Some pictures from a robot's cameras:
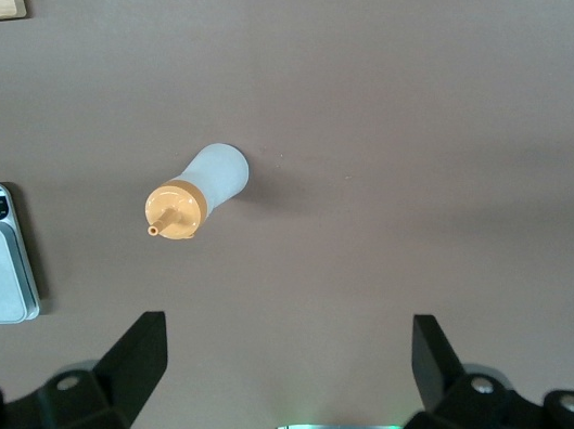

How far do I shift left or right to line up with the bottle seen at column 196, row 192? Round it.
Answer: left by 10 centimetres
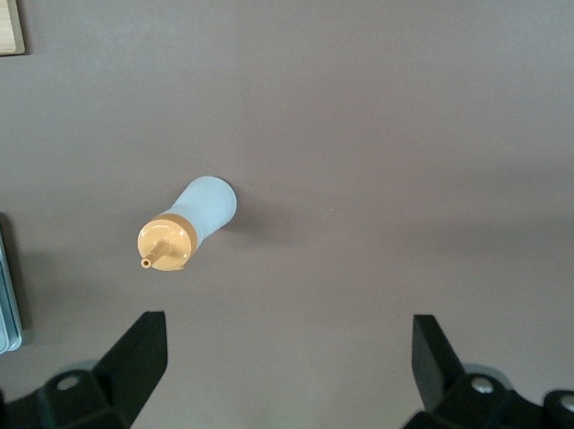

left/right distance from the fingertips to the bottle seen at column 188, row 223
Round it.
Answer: left by 12 centimetres
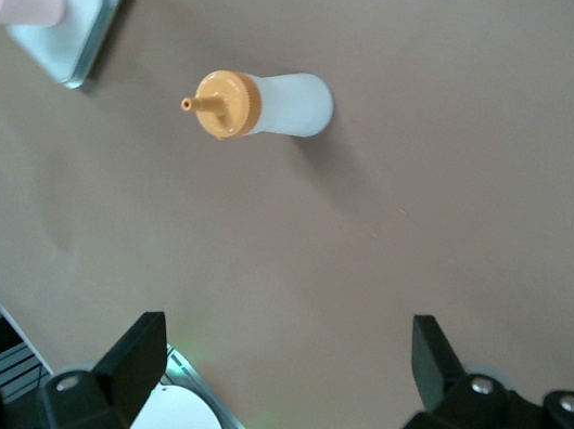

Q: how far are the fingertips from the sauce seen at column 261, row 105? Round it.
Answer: 21 centimetres
